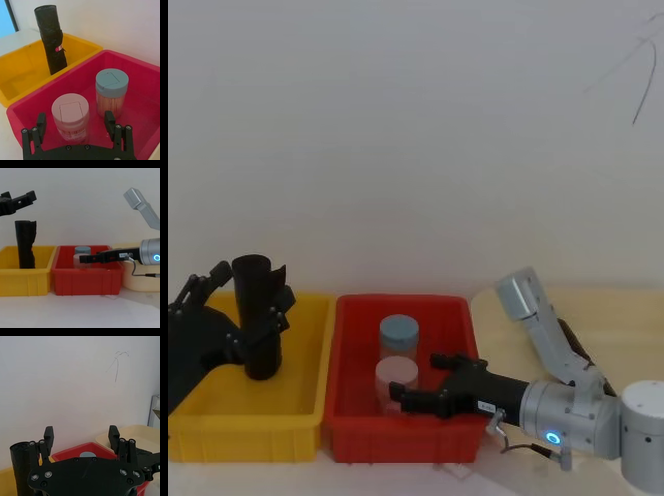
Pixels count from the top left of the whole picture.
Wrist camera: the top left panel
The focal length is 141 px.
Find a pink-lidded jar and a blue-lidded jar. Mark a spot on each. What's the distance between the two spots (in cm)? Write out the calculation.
Pink-lidded jar: at (70, 116), depth ≈ 17.4 cm
Blue-lidded jar: at (111, 91), depth ≈ 20.5 cm
Difference across the image ≈ 6.7 cm
Depth difference = 20.5 − 17.4 = 3.1 cm
Total distance = √(difference across the image² + depth difference²) = √(6.7² + 3.1²) = 7.4 cm
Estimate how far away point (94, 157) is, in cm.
10.2
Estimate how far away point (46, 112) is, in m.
0.262
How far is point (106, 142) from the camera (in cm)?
22.4
